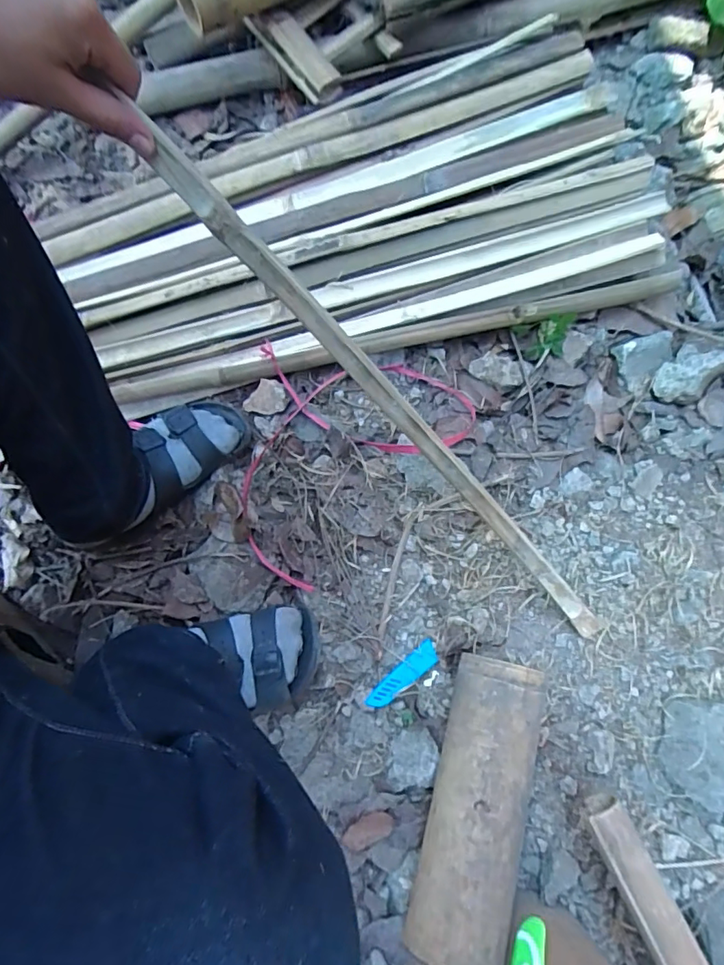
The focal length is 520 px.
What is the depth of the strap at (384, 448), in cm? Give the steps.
Opposite edges: (270, 343), (270, 571)
True size ≈ 28.5 cm
Apparent size = 571 − 343 = 228 px
Depth = focal length × true size / apparent size = 520 × 28.5 / 228 = 65.0 cm
